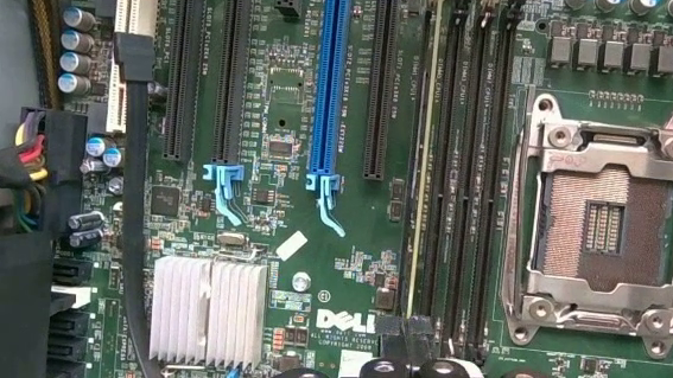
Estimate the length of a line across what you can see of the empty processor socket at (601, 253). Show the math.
True span ≈ 8.3 cm
Endpoints: (594, 331), (615, 124)
Span in the image = √((615 - 594)² + (331 - 124)²) = 208 px
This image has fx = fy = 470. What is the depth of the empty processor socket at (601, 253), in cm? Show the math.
Distance = focal length · true span / span in the image = 470 · 8.3 / 208 = 18.8 cm
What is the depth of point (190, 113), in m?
0.194
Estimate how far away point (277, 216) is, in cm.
19.6
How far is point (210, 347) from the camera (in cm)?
18.9
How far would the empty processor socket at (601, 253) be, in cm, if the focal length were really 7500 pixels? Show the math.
Distance = focal length · true span / span in the image = 7500 · 8.3 / 208 = 299.3 cm
